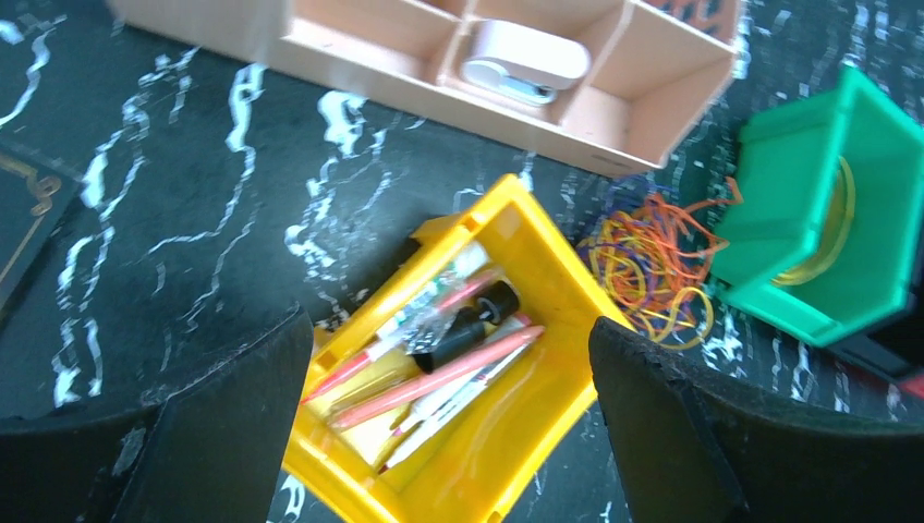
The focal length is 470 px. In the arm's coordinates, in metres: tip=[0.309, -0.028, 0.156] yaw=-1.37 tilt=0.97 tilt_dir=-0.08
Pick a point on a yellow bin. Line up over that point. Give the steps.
Yellow bin: pixel (460, 482)
Spot straight below the gripper: (392, 310)
Error right in the image ~ 0.049 m
Error up in the image ~ -0.098 m
Image right, in the arm's axes = (cos(yaw), sin(yaw)) = (cos(-1.37), sin(-1.37)) = (0.199, -0.980)
Image up, in the arm's axes = (-sin(yaw), cos(yaw)) = (0.980, 0.199)
Move = error right * image right + error up * image up = 0.049 * (0.199, -0.980) + (-0.098) * (0.980, 0.199) = (-0.086, -0.068) m
New position = tip + move = (0.309, -0.028) + (-0.086, -0.068) = (0.223, -0.096) m
Distance to move = sqrt((-0.086)**2 + (-0.068)**2) = 0.110 m
Already lined up (within 0.02 m)? 0.110 >= 0.02, so no
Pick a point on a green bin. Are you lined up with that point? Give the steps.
Green bin: pixel (833, 114)
Spot straight below the gripper: (392, 310)
Error right in the image ~ 0.313 m
Error up in the image ~ 0.131 m
Image right, in the arm's axes = (cos(yaw), sin(yaw)) = (cos(-1.37), sin(-1.37)) = (0.199, -0.980)
Image up, in the arm's axes = (-sin(yaw), cos(yaw)) = (0.980, 0.199)
Move = error right * image right + error up * image up = 0.313 * (0.199, -0.980) + 0.131 * (0.980, 0.199) = (0.191, -0.281) m
New position = tip + move = (0.309, -0.028) + (0.191, -0.281) = (0.500, -0.309) m
Distance to move = sqrt(0.191**2 + (-0.281)**2) = 0.340 m
Lined up (within 0.02 m)? 0.340 >= 0.02, so no
